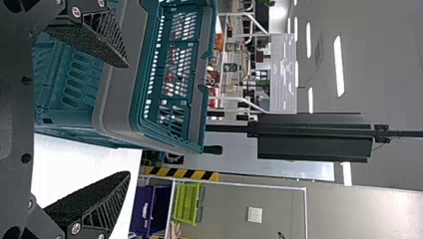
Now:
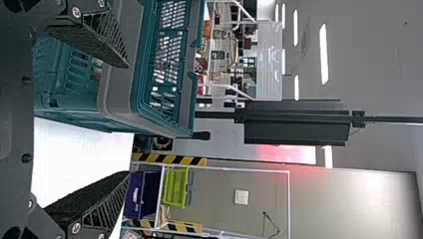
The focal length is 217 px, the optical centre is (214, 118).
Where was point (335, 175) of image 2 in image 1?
[355, 193]
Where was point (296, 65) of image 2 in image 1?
[310, 77]
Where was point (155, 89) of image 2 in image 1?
[163, 102]
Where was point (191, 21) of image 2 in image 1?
[202, 32]
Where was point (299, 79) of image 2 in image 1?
[313, 91]
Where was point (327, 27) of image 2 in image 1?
[342, 39]
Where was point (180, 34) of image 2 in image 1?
[190, 45]
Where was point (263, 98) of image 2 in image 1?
[277, 111]
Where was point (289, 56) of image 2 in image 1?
[303, 68]
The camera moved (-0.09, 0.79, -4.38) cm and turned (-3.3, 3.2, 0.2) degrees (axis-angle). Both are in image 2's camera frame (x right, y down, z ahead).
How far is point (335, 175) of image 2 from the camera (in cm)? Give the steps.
Same point in image 1: (355, 193)
Lens distortion: small
Without the rotation = (355, 193) rotated by (3.3, -3.2, -0.2) degrees = (336, 177)
Disparity in y = 177 - 175 = 2 px, too small to triangulate
Depth ≈ 202.3 cm
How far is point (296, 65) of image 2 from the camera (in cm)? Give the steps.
Same point in image 1: (310, 77)
Lens distortion: small
Without the rotation = (310, 77) rotated by (3.3, -3.2, -0.2) degrees = (297, 65)
Disparity in x = 297 - 296 = 1 px, too small to triangulate
Depth ≈ 652.3 cm
